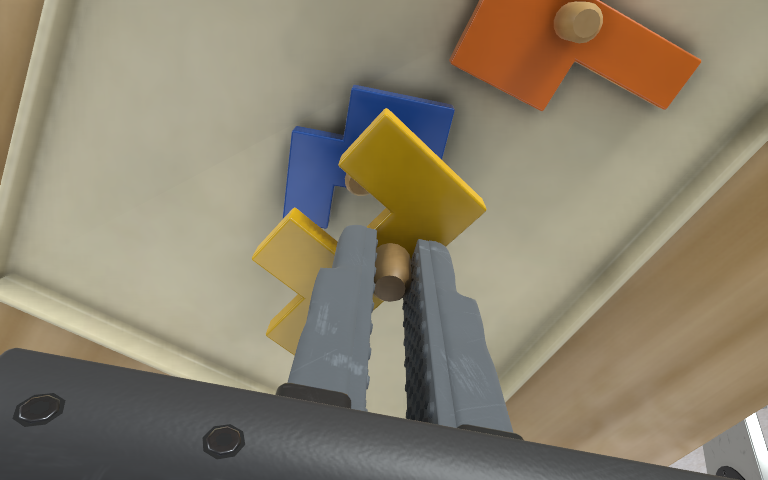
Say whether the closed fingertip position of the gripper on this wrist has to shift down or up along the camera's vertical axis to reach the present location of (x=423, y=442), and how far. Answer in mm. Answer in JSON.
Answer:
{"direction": "down", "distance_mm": 20}

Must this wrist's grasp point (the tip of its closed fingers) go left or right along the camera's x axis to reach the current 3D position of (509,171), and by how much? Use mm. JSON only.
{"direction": "right", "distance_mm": 55}

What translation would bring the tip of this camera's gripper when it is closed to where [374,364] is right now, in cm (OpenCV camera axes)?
(-0.7, 6.4, 11.7)

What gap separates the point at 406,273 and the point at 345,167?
1.42 inches

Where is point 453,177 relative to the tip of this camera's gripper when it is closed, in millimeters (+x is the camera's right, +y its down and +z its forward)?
(19, -25, -10)

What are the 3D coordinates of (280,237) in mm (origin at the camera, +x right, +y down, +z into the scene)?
(-33, -1, 152)

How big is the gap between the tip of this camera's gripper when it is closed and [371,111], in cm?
7.4

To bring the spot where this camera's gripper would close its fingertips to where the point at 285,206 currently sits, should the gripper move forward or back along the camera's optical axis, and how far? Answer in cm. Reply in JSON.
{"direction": "forward", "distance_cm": 6.4}

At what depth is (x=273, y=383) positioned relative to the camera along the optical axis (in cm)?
27.8

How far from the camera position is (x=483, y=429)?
0.269 ft

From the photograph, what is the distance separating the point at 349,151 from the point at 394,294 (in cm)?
4.4

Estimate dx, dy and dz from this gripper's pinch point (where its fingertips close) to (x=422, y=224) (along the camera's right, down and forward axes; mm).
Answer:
(10, -11, -4)

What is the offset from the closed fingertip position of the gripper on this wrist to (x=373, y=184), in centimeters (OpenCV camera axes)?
(-0.5, -2.3, -0.9)

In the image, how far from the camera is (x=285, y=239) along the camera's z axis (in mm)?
152

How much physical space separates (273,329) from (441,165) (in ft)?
0.27

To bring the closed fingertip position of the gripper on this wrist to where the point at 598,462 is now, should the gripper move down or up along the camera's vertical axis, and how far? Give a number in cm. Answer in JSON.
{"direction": "down", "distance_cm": 2.4}

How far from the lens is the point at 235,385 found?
0.892 feet

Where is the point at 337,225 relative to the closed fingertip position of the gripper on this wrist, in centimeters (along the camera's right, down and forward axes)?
(-2.4, -1.4, 7.8)

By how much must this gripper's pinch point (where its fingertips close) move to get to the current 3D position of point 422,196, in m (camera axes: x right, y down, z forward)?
(0.010, -0.020, -0.008)

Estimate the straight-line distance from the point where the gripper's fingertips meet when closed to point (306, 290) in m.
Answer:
0.03
